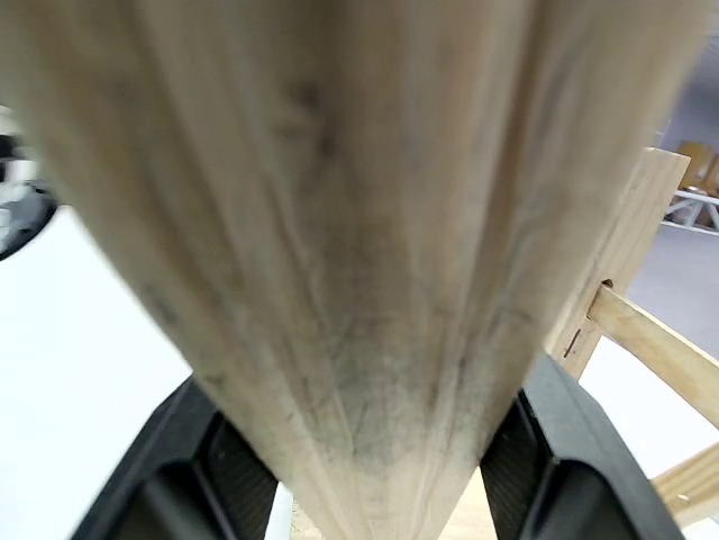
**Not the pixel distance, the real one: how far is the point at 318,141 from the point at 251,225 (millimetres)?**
16 millimetres

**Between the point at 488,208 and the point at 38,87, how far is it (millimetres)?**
67 millimetres

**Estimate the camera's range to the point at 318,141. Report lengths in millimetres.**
47 millimetres

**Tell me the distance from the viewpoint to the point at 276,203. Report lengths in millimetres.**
50 millimetres

